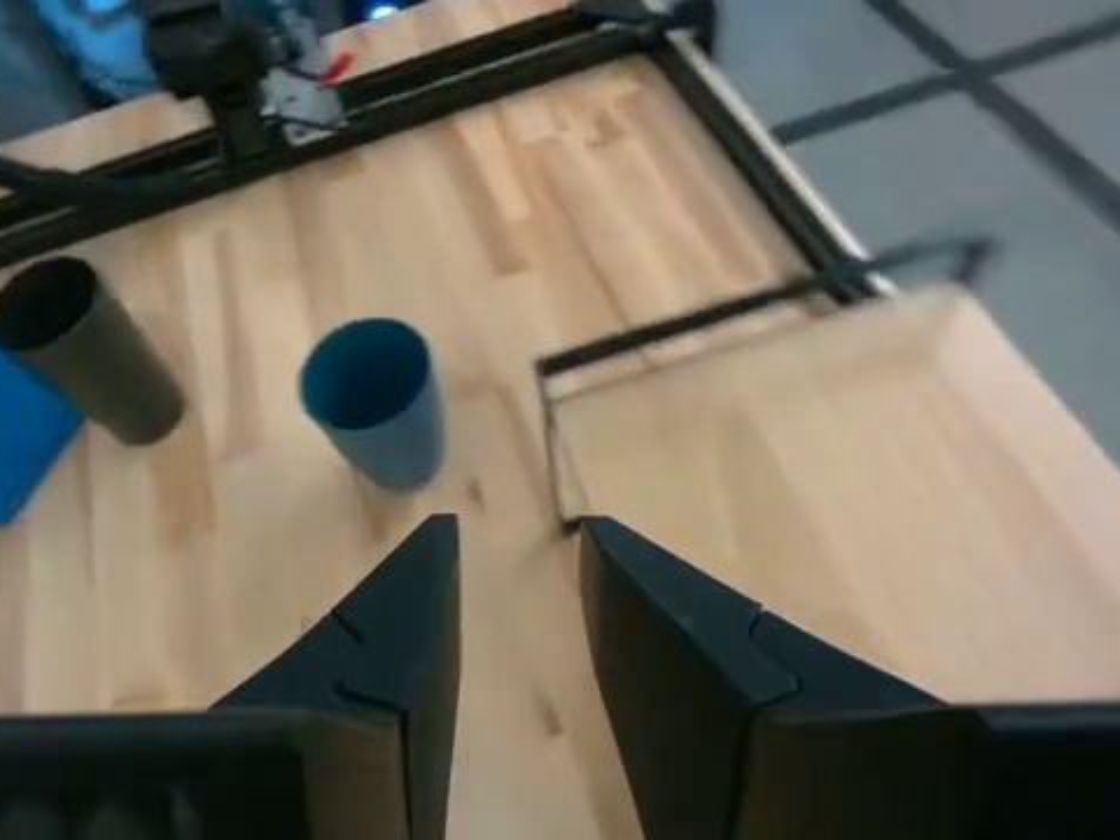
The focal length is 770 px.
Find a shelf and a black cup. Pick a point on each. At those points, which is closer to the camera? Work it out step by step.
Shelf: at (843, 493), depth ~ 30.1 cm
Black cup: at (85, 351), depth ~ 45.6 cm
Compare the depths: 30.1 < 45.6
Closer to the camera: shelf
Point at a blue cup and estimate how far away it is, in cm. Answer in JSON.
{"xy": [369, 404], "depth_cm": 50.2}
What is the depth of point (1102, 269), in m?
1.457
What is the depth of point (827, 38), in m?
1.986
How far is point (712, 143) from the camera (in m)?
0.620
